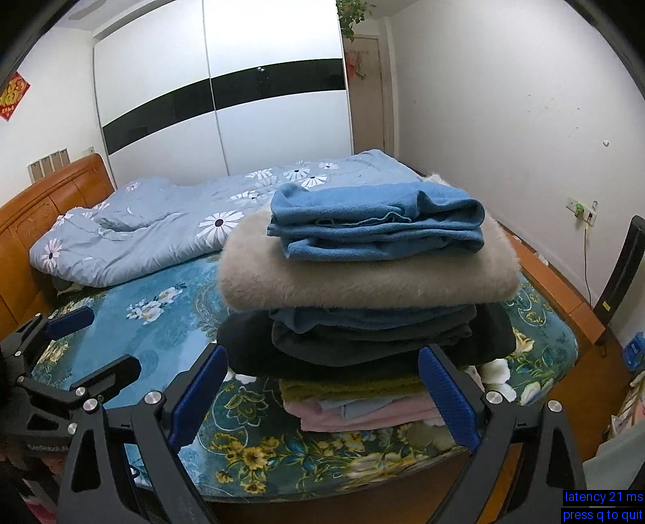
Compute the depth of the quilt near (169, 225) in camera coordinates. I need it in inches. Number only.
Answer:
36.4
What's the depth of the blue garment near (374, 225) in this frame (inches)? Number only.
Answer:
8.2
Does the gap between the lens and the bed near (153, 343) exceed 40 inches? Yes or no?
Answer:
No.
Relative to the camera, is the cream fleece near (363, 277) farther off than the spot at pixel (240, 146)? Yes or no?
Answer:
No.
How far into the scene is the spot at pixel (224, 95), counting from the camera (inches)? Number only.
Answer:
54.6
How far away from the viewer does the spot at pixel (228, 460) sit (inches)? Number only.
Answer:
12.0
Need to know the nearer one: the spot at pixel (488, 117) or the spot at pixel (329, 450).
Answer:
spot at pixel (329, 450)
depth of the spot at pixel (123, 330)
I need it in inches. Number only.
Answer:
22.3
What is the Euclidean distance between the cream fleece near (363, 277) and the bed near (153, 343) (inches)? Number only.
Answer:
23.2
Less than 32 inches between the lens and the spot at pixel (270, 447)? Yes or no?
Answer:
Yes.
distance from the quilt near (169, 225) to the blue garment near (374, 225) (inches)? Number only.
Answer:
40.5
